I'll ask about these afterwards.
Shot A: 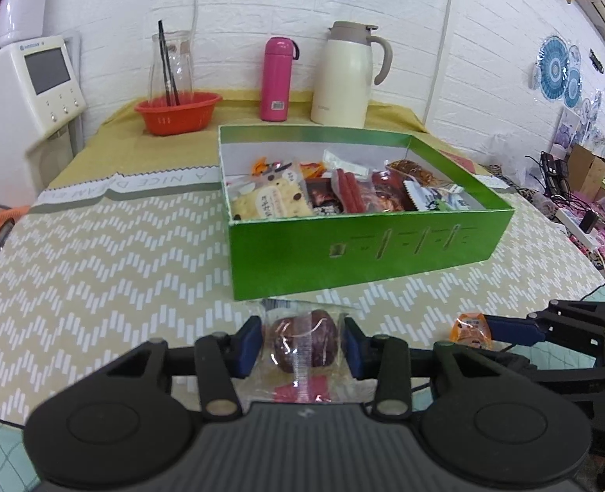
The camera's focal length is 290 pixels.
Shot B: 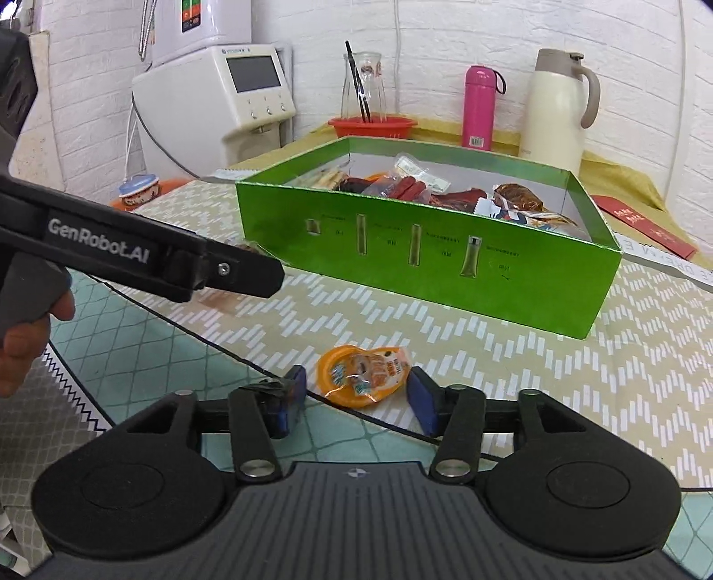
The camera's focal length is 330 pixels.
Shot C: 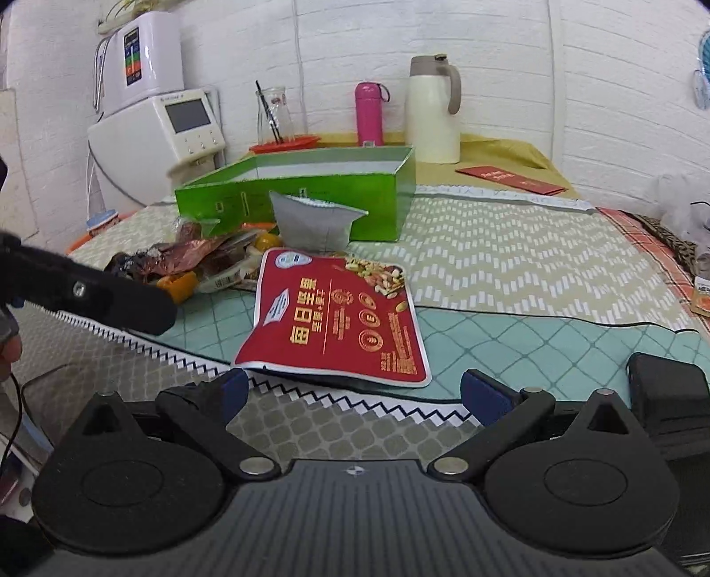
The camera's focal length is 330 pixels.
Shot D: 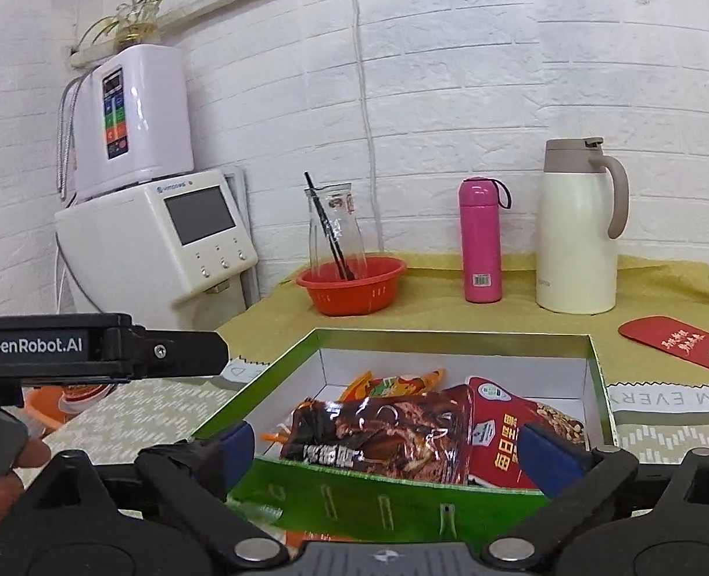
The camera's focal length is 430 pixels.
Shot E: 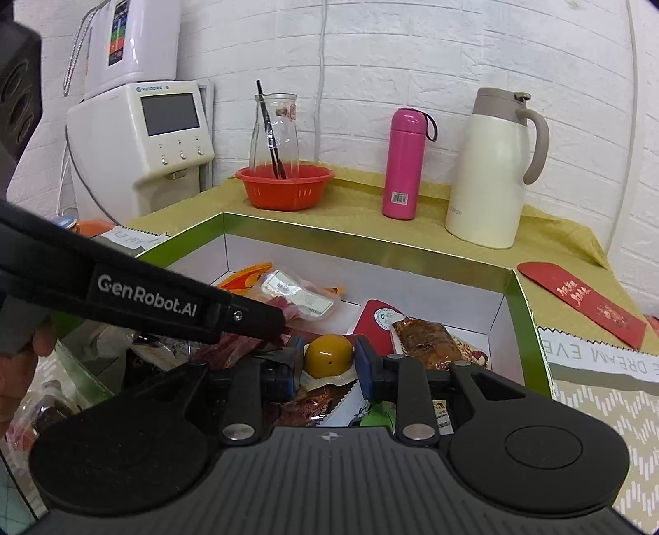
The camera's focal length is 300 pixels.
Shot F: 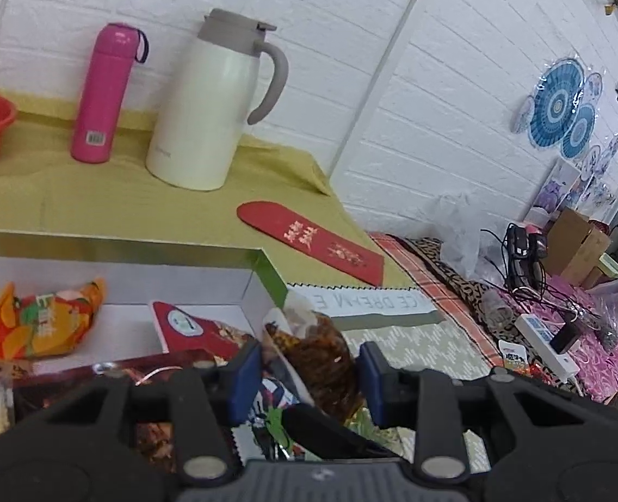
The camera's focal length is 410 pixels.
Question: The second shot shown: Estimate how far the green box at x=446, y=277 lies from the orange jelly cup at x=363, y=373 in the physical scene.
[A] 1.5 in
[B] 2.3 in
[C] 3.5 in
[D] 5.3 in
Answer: [C]

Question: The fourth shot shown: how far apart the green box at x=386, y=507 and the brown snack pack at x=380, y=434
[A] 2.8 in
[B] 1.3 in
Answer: [A]

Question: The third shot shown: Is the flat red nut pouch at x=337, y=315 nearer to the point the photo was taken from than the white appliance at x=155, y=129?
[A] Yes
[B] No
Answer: [A]

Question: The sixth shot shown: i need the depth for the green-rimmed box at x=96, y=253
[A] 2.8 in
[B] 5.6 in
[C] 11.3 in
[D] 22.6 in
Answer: [C]

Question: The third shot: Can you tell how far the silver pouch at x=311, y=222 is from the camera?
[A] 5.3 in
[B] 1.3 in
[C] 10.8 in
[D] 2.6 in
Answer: [C]

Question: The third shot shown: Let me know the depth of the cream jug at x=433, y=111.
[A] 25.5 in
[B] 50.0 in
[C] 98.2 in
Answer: [A]

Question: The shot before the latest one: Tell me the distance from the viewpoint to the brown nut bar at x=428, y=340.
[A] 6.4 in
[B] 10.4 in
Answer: [A]

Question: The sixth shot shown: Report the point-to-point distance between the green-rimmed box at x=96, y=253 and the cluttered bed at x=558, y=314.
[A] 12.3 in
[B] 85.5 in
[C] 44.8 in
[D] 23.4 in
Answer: [C]

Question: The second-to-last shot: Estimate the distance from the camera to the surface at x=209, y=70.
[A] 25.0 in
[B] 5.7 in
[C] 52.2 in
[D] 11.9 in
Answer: [A]

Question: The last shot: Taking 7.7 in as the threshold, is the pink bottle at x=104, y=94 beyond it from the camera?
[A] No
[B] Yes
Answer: [B]

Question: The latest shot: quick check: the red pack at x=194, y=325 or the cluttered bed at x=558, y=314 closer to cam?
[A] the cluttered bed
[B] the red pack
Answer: [B]

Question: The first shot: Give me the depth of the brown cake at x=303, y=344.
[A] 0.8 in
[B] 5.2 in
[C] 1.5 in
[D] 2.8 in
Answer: [B]

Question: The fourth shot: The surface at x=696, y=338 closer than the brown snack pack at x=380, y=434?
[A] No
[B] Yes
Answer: [A]

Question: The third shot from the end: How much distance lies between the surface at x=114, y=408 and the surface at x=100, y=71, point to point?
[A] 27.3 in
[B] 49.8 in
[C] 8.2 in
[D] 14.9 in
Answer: [A]

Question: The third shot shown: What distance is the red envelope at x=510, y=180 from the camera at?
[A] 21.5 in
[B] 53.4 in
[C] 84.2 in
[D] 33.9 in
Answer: [A]

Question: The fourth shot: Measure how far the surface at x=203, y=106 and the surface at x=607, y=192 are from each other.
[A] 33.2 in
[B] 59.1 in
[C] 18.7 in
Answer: [A]

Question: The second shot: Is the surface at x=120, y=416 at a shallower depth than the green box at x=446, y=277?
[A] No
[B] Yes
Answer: [B]

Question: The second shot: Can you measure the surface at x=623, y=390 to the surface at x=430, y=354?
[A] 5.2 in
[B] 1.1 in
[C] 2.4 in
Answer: [A]

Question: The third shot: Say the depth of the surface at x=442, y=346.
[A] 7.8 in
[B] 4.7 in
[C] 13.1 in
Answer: [A]

